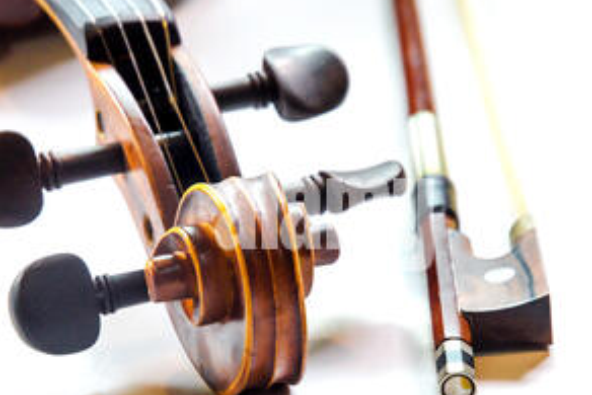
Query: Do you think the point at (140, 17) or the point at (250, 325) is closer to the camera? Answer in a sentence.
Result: Of the point at (140, 17) and the point at (250, 325), the one in front from the camera's view is the point at (250, 325).
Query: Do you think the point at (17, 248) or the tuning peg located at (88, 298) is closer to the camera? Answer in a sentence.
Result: Of the point at (17, 248) and the tuning peg located at (88, 298), the one in front from the camera's view is the tuning peg located at (88, 298).
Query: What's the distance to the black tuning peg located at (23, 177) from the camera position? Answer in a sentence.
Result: The distance between the lens and the black tuning peg located at (23, 177) is 46.4 cm.
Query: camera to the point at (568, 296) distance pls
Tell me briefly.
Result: The point at (568, 296) sits 49.7 cm from the camera.
